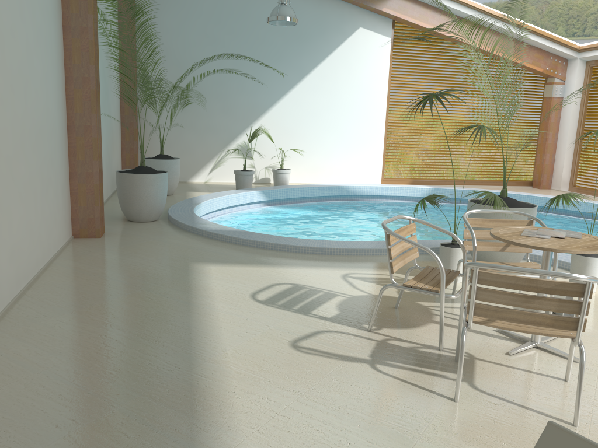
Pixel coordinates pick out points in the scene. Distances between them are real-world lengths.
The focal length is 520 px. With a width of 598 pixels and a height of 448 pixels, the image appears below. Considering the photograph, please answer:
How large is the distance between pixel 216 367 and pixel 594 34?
1756cm

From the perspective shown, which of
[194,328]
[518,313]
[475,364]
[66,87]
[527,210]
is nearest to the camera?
[518,313]

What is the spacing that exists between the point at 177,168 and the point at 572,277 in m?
7.62

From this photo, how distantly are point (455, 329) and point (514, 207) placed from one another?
6.35 feet

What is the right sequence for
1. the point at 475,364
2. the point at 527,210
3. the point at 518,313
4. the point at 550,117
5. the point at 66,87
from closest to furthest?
the point at 518,313, the point at 475,364, the point at 527,210, the point at 66,87, the point at 550,117

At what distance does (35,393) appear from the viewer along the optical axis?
254 cm

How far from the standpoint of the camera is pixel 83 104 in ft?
18.0

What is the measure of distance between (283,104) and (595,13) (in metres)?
11.2

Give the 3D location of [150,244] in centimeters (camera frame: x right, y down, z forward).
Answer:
(-161, 22, 561)

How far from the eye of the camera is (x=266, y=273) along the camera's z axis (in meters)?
4.70

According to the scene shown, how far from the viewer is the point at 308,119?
11.4 metres

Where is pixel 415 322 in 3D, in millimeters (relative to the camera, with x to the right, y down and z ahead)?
(825, 697, 3666)

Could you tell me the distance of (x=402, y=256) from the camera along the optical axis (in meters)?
3.53

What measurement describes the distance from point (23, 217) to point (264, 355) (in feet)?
7.48

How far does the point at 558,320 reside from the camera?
249cm

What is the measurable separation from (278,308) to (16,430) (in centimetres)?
193

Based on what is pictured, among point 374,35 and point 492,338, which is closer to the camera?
point 492,338

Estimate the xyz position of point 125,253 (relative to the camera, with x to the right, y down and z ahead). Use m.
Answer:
(-1.74, 0.30, 5.19)

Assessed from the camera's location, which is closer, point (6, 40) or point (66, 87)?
point (6, 40)

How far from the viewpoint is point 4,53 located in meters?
3.58

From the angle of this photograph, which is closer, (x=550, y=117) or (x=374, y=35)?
(x=374, y=35)

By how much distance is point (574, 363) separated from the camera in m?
3.12

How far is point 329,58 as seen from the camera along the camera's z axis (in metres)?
11.2
